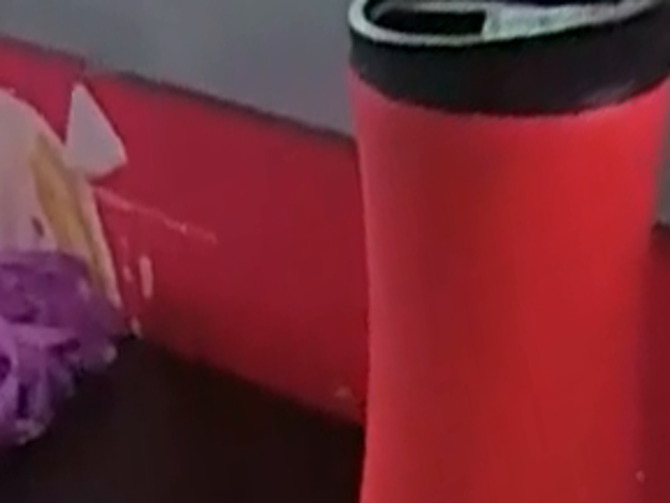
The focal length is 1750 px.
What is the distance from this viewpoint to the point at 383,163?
1.298 feet

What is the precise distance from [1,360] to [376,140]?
0.823ft

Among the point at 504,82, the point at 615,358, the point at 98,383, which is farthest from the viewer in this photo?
the point at 98,383

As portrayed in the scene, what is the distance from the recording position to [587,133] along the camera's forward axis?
15.52 inches

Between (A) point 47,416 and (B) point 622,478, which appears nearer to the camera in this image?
(B) point 622,478

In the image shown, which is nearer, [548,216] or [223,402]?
[548,216]

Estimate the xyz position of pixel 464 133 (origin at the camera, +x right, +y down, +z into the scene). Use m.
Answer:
(0.028, -0.026, 0.384)

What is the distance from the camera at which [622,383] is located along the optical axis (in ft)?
1.401

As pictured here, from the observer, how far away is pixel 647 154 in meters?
0.414

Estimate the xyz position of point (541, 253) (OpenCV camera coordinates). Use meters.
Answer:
(0.047, 0.001, 0.401)

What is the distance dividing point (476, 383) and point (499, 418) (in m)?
0.012

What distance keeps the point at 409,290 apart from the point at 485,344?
0.022m

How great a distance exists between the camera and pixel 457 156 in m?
0.386

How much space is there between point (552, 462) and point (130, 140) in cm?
29.7

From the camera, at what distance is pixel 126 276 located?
0.693 metres

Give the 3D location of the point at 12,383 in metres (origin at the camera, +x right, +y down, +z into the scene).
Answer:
(-0.112, 0.046, 0.611)

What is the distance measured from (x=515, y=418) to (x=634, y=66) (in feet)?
0.289

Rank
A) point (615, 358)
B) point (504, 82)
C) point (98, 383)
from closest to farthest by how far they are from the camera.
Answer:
1. point (504, 82)
2. point (615, 358)
3. point (98, 383)

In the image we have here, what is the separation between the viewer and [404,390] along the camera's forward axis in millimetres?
419

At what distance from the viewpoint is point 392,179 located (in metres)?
0.394

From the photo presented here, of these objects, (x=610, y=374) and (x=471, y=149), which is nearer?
(x=471, y=149)

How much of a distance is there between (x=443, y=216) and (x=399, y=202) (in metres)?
0.010

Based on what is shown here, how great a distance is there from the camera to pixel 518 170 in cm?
39.1
